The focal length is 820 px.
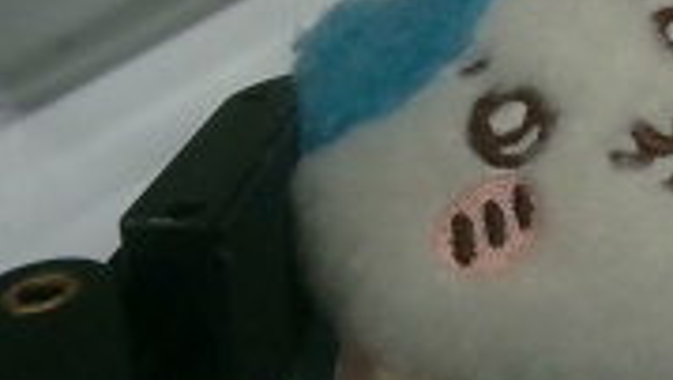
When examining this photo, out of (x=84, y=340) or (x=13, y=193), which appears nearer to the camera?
(x=84, y=340)

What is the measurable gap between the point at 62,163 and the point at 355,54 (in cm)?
9.2

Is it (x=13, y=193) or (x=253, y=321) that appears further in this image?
(x=13, y=193)

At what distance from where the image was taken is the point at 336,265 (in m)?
0.073

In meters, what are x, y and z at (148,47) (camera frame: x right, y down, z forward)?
(-0.035, -0.027, 0.161)

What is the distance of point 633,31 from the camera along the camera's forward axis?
0.066 meters

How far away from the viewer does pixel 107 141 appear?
156 millimetres

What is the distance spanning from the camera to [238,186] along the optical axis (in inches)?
2.84

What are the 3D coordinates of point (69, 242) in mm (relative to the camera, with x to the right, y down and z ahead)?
(-43, 8, 149)

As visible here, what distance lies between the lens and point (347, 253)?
7.2 centimetres

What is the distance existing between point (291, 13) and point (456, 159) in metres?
0.101

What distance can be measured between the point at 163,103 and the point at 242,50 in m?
0.017

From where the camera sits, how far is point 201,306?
70 mm

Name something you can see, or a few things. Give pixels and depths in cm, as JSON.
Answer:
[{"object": "small round white plush toy", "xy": [569, 197], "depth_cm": 6.3}]

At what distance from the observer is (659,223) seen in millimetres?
61

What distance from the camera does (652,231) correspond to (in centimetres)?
6.1

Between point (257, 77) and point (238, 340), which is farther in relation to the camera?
point (257, 77)

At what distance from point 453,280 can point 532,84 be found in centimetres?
1.7
